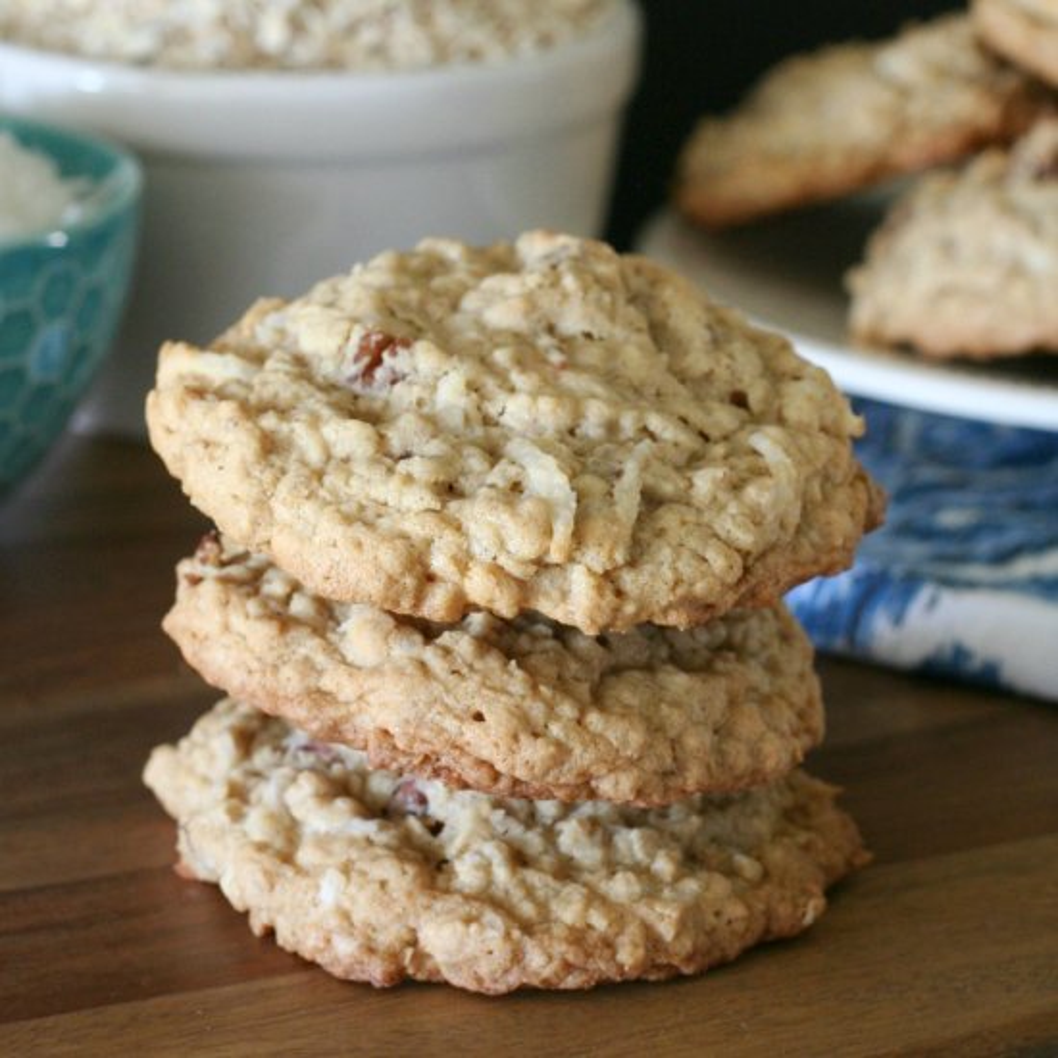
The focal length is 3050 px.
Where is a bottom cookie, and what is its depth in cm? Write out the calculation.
Location: (491, 866)
Edge pixels: (179, 831), (820, 901)
Size in pixels = sqrt((820 - 179)^2 + (901 - 831)^2) = 645 px
Physical size ≈ 7.0 cm
Distance = focal length * physical size / size in pixels = 3050 * 7.0 / 645 = 33.1 cm
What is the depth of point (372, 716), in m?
0.315
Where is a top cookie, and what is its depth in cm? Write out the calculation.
Location: (518, 441)
Edge pixels: (149, 406), (864, 476)
Size in pixels = sqrt((864 - 149)^2 + (476 - 406)^2) = 718 px
Physical size ≈ 7.7 cm
Distance = focal length * physical size / size in pixels = 3050 * 7.7 / 718 = 32.7 cm
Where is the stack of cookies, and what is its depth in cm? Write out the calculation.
Location: (504, 620)
Edge pixels: (458, 245), (551, 983)
Size in pixels = sqrt((551 - 458)^2 + (983 - 245)^2) = 744 px
Physical size ≈ 8.0 cm
Distance = focal length * physical size / size in pixels = 3050 * 8.0 / 744 = 32.8 cm
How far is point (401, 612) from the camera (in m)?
0.315
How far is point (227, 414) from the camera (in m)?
0.326
